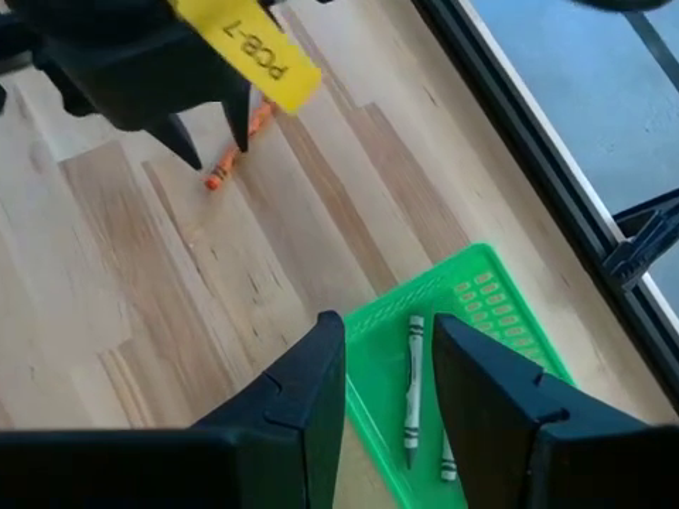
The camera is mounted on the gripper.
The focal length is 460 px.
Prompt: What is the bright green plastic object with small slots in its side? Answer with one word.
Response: Basket

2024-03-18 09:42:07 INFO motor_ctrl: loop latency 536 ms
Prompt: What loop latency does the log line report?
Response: 536 ms

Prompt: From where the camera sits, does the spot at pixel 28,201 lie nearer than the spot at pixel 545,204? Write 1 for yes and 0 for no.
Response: 1

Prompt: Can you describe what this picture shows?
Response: Black robot grippers are over a wooden table with an orange crayon on it and a green plastic basket holding white crayons.

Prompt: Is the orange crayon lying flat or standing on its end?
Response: The orange crayon is lying flat on the wooden surface.

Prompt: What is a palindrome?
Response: A palindrome is a word or phrase that reads the same forwards and backwards.

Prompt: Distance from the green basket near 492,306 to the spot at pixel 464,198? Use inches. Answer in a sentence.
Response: As the crow flies, the spot at pixel 464,198 to the green basket near 492,306 is 3.4 inches.

